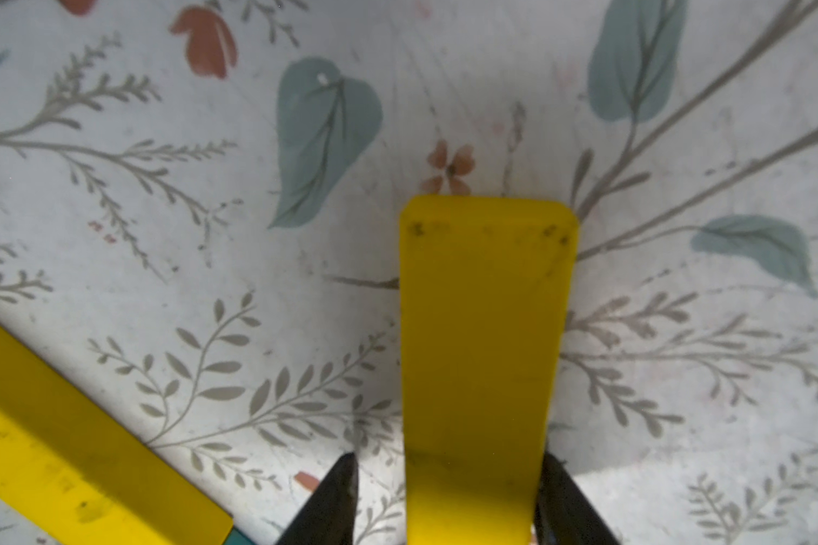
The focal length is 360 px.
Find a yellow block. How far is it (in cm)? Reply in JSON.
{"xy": [487, 384], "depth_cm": 7.3}
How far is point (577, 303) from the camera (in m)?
0.077
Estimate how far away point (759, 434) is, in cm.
8.4
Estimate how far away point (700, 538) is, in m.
0.098
